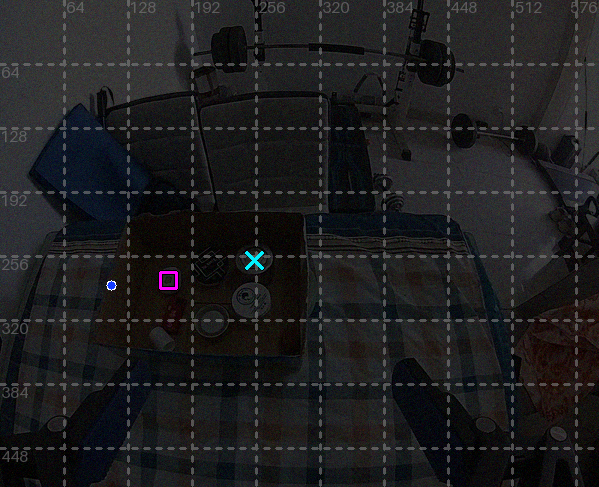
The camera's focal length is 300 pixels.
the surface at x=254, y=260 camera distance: 20.8 inches
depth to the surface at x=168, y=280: 21.1 inches
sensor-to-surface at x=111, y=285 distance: 17.6 inches
